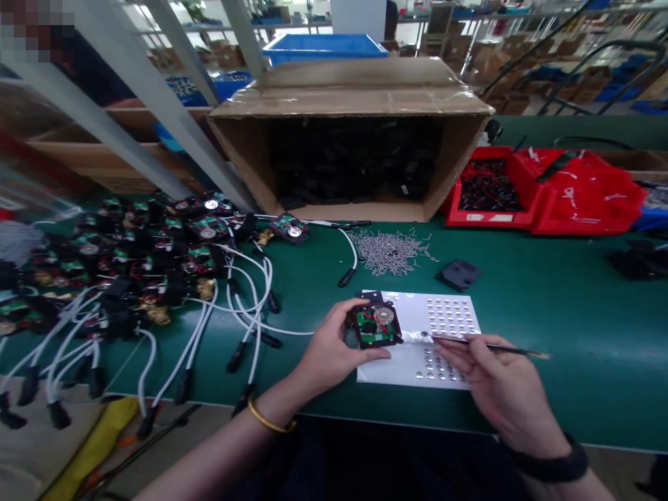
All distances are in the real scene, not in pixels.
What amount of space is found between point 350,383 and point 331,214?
41.1 centimetres

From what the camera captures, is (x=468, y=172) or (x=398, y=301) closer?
(x=398, y=301)

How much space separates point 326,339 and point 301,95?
0.442 m

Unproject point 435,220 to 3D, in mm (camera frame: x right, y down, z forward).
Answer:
(232, -91, 473)

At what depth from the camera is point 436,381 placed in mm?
295

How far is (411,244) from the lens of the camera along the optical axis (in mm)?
437

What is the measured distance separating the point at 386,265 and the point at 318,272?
0.430ft

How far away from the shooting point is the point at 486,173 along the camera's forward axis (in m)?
0.440

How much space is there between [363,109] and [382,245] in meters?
0.291

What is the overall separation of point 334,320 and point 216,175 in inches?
15.13

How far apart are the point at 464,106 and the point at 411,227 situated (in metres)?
0.281

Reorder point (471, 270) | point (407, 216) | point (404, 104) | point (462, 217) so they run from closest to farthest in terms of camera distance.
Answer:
point (404, 104) → point (471, 270) → point (462, 217) → point (407, 216)

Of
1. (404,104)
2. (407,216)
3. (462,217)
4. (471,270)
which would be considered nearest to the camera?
(404,104)

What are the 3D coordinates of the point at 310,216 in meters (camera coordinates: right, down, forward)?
(-0.054, -0.106, 0.509)

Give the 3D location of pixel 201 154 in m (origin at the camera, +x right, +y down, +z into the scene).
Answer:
(-0.213, -0.208, 0.356)

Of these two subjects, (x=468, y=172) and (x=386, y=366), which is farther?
(x=468, y=172)

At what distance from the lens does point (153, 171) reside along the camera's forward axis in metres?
0.432

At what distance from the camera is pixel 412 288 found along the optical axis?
37.8cm

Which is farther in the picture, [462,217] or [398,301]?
[462,217]

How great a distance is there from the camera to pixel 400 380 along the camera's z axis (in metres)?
0.301

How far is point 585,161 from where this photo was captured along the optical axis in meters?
0.390

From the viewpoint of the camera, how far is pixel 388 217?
486 millimetres

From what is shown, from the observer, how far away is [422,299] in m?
0.366
